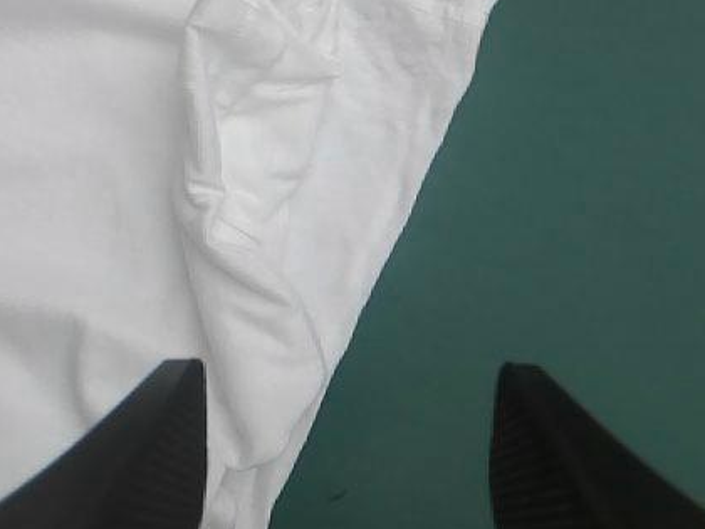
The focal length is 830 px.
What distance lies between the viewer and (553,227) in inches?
13.83

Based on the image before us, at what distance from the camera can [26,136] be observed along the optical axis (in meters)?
0.33

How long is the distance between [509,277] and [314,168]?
93 millimetres

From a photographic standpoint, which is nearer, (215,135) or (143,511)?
(143,511)

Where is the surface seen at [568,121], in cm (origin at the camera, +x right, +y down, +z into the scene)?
(9.3, -6.1, 35.4)

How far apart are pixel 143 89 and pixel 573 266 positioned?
0.19 m

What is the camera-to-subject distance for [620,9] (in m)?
0.36

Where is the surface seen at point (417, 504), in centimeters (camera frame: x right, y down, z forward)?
(2.6, 9.5, 34.0)

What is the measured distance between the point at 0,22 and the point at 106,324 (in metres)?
0.13

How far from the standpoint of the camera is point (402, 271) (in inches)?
13.52

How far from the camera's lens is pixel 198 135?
30.5 cm

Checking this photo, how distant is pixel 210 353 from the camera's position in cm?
32.0

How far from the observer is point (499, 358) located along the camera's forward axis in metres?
0.35

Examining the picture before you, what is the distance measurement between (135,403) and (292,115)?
23.8 centimetres

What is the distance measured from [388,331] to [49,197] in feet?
0.48

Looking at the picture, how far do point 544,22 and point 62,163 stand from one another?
0.692 ft

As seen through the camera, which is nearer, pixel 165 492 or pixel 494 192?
pixel 165 492

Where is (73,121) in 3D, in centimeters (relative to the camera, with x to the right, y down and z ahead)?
(-11.2, -5.7, 32.9)

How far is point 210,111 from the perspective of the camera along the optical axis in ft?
1.00

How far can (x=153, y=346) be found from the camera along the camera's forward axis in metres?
0.32
